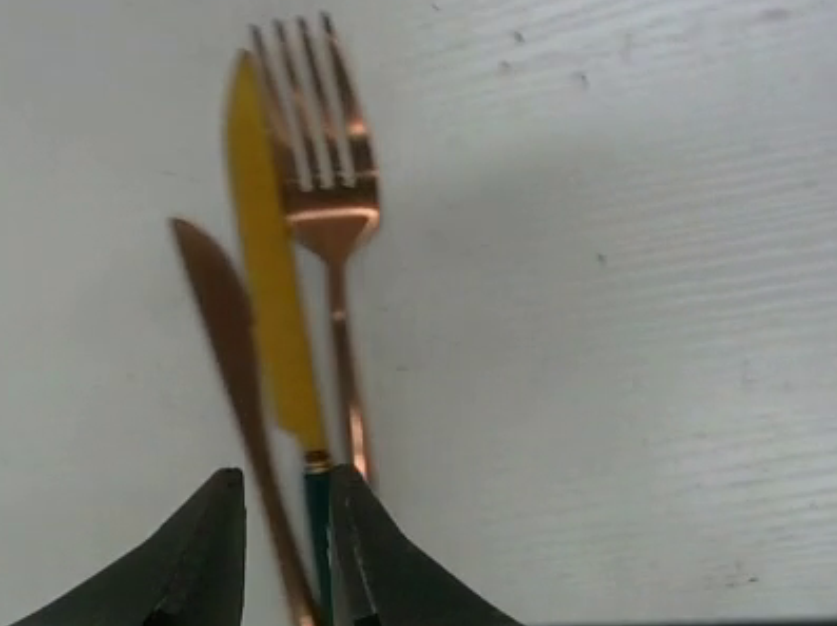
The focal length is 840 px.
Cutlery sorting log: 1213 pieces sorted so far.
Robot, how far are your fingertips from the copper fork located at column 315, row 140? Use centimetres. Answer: 10.5 cm.
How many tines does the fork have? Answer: The fork has four tines.
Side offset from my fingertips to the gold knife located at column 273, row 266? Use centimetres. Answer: 0.6 cm to the left.
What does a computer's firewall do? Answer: Filters network traffic to block unwanted connections
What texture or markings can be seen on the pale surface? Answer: Faint wood-like grain with small dark specks
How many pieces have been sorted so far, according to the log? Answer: The log says 1213 pieces have been sorted so far.
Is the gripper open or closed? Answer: The gripper is open, with a gap between its two fingers.
